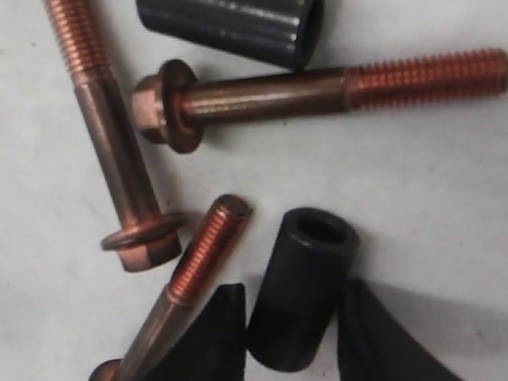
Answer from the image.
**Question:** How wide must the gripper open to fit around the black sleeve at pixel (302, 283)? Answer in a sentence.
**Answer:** In reality, the black sleeve at pixel (302, 283) is 18 mm wide.

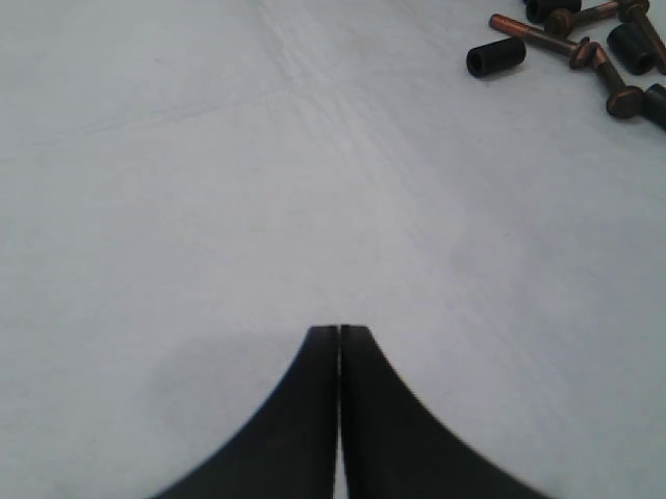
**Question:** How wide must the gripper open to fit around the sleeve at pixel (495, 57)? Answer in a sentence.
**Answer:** In reality, the sleeve at pixel (495, 57) is 20 mm wide.

